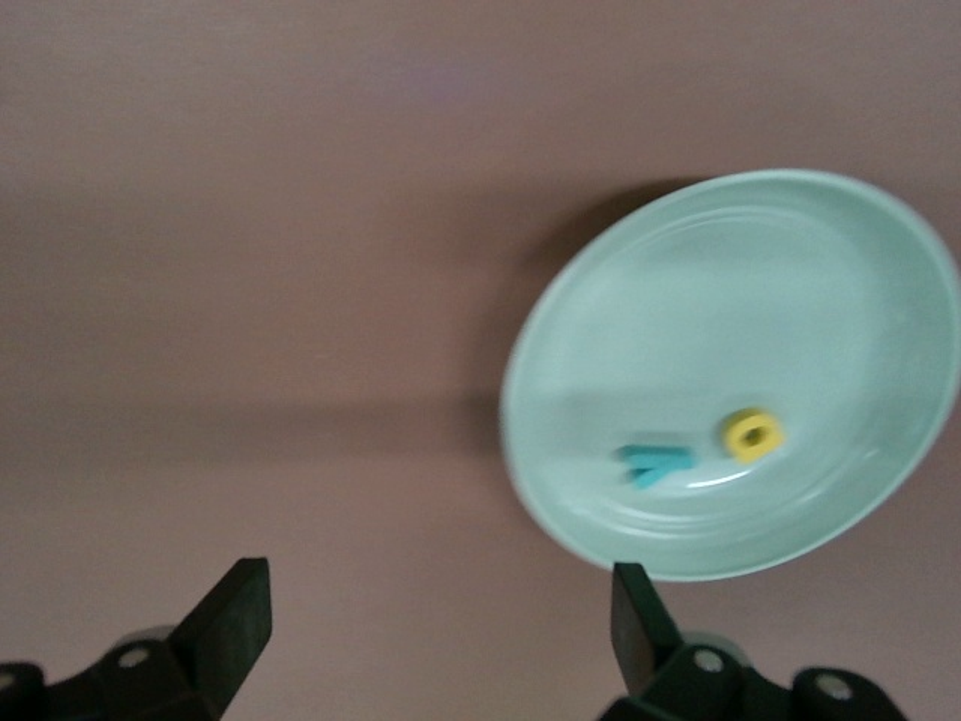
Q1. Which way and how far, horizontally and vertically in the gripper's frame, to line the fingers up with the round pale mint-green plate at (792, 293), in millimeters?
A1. right by 145; up by 79

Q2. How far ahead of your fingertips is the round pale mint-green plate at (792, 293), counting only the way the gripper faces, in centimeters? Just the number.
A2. 9

